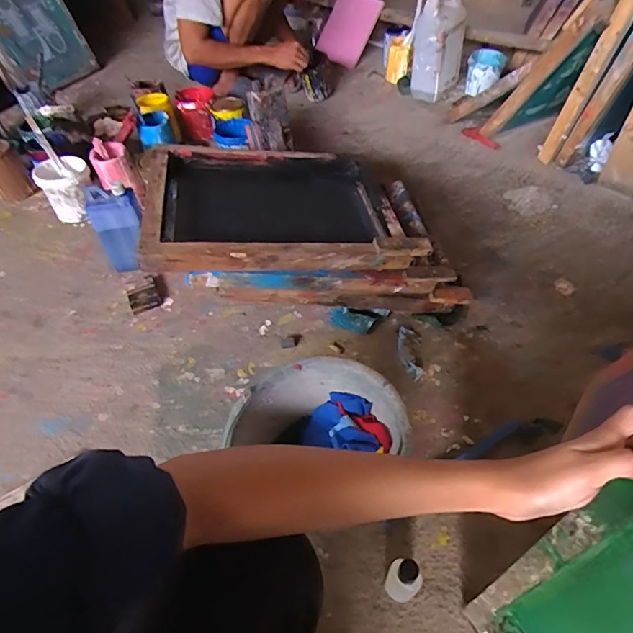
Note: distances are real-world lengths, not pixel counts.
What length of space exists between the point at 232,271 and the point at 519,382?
0.550m

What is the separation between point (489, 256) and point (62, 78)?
6.317 feet

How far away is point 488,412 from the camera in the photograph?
76.9cm

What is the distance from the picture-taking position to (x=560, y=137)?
3.922ft

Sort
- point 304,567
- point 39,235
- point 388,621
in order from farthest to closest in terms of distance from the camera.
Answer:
point 39,235
point 388,621
point 304,567

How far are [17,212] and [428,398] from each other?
3.928 ft

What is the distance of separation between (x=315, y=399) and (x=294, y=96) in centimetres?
139.9

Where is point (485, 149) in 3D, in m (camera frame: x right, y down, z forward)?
(0.512, -0.508, 1.330)

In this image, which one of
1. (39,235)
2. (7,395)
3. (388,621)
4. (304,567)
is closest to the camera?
(304,567)

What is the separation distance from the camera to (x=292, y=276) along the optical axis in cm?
76.5

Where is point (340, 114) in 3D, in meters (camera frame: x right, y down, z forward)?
(0.083, -0.675, 1.473)

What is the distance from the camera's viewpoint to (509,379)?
81.1cm

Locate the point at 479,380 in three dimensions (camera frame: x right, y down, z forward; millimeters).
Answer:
(301, 118, 815)

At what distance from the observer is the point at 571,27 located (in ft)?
3.299

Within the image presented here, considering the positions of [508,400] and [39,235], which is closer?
[508,400]

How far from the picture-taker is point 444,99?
1601mm

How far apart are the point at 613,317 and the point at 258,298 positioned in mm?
716

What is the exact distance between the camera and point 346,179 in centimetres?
95.9

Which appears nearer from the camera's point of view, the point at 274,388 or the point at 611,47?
the point at 274,388

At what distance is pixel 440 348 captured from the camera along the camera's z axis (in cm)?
86.3

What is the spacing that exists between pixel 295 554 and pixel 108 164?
1114mm

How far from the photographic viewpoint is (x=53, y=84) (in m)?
1.803

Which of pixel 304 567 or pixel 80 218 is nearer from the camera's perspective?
pixel 304 567
